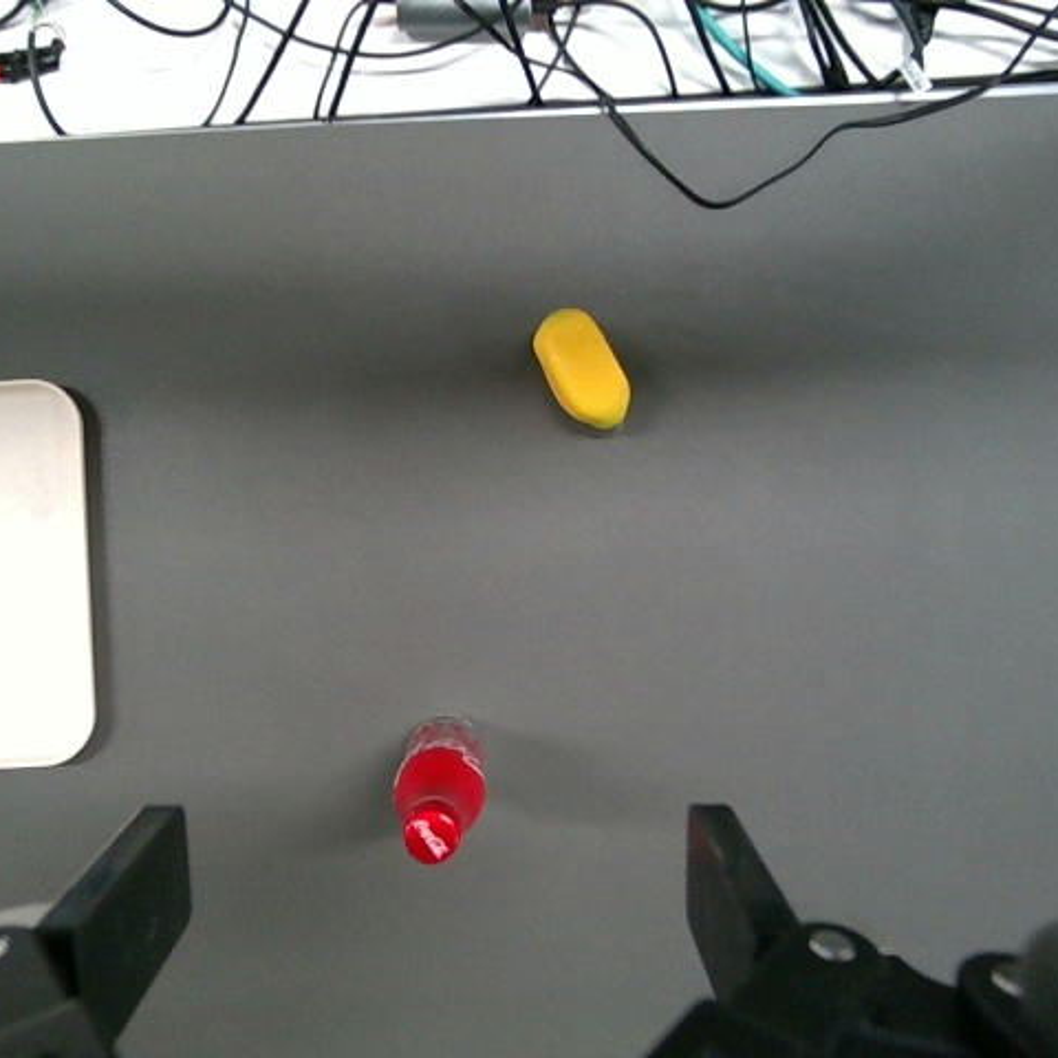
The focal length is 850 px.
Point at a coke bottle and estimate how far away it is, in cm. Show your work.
Pixel: (435, 790)
Endpoints: (393, 791), (486, 791)
Span in the image = 486 − 393 = 93 px
True span ≈ 5.1 cm
Depth = focal length × true span ÷ span in the image = 850 × 5.1 ÷ 93 = 46.6 cm
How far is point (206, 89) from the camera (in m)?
0.606
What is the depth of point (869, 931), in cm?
58.9
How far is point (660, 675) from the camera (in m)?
0.594
